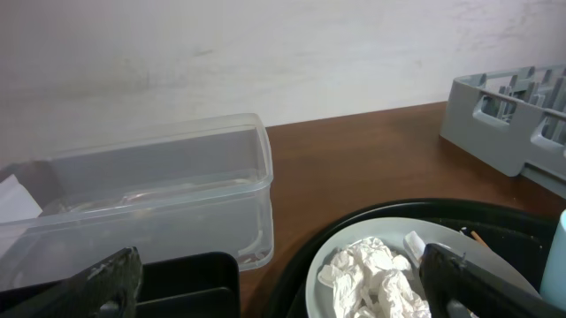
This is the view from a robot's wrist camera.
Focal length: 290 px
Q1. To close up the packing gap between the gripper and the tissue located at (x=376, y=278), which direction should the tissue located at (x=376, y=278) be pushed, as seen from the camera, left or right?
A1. left

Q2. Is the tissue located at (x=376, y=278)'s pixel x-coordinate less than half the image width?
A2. no

